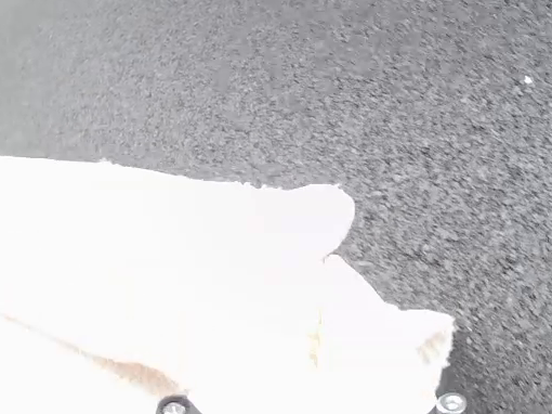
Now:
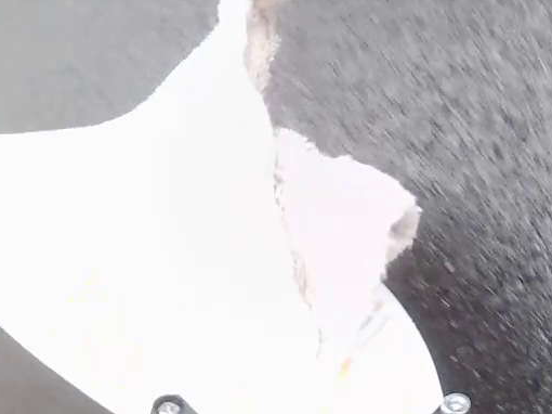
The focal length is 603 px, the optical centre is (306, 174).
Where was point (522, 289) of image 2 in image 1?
out of view
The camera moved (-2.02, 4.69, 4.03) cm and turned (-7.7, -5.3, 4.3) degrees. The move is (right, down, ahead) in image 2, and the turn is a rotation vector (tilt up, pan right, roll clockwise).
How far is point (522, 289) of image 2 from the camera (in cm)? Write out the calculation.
Same point in image 1: out of view, so can't triangulate
Estimated depth ≈ 14.1 cm
